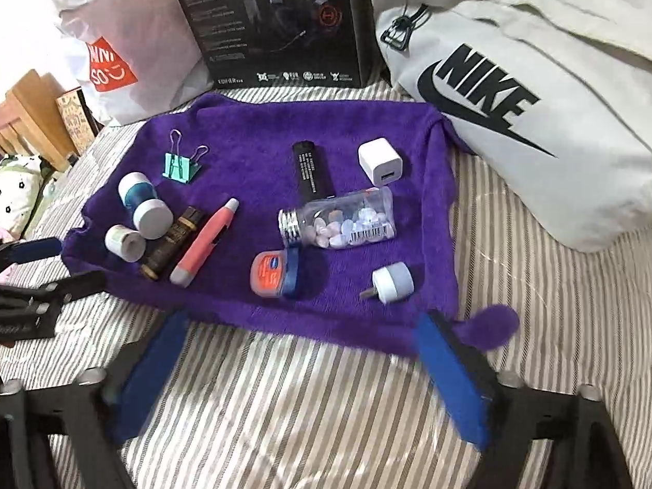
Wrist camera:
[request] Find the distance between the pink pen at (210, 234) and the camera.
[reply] 25.4 cm
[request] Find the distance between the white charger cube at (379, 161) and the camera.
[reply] 24.1 cm
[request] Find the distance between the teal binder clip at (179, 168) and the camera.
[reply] 31.1 cm
